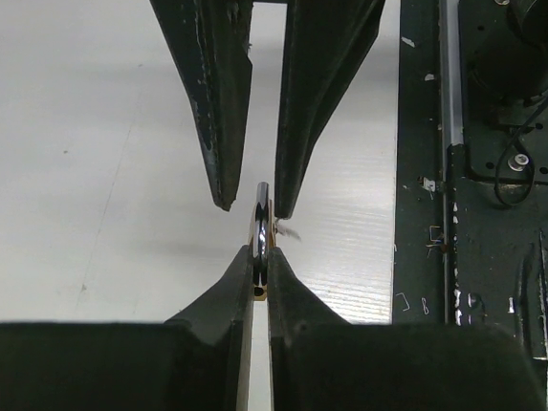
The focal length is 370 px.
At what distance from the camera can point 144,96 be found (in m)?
0.350

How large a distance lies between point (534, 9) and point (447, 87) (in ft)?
0.387

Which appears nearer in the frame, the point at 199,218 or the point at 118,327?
the point at 118,327

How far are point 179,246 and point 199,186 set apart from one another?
53 mm

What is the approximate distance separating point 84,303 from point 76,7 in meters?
0.321

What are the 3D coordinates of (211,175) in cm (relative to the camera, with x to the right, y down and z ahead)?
(-2.0, -1.0, 11.8)

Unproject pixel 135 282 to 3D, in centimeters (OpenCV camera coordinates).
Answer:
(-10.9, 6.0, 28.8)

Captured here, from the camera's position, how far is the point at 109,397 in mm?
30

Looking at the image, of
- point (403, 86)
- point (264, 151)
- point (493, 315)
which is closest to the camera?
point (493, 315)

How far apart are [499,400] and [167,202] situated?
0.301 m

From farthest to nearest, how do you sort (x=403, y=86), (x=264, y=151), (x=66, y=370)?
(x=403, y=86) → (x=264, y=151) → (x=66, y=370)

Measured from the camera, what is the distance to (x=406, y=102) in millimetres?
347

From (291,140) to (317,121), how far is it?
0.43 inches

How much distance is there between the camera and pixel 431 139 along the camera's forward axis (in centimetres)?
33.4

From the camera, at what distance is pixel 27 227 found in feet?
1.021

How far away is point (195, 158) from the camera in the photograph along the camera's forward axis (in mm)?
323

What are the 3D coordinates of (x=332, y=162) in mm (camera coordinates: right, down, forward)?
(49, -37, 314)

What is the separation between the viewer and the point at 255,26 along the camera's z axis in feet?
1.217

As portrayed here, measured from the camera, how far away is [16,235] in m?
0.309

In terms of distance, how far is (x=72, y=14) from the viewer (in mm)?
395

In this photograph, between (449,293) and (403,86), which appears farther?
(403,86)

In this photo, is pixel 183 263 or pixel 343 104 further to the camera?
pixel 343 104

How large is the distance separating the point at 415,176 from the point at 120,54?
0.308m
